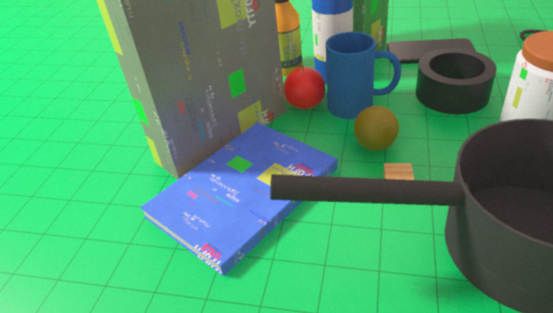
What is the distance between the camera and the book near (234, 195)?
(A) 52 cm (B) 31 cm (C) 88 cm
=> A
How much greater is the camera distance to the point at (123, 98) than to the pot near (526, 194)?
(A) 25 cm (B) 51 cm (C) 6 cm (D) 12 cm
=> A
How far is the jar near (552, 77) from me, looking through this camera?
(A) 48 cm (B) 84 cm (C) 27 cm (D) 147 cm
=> A
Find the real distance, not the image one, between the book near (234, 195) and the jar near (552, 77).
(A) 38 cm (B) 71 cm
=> A
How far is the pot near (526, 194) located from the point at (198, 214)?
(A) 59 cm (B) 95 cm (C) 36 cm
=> C
